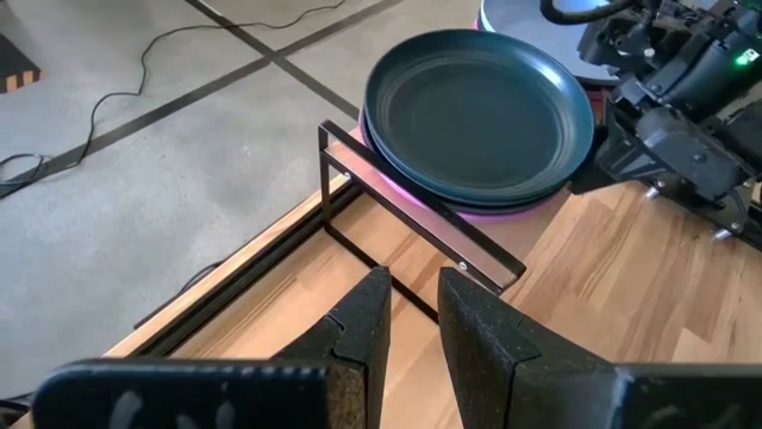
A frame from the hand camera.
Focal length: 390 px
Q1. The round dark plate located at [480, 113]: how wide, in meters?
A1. Close to 0.192 m.

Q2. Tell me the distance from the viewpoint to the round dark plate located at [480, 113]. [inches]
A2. I'd say 13.8 in.

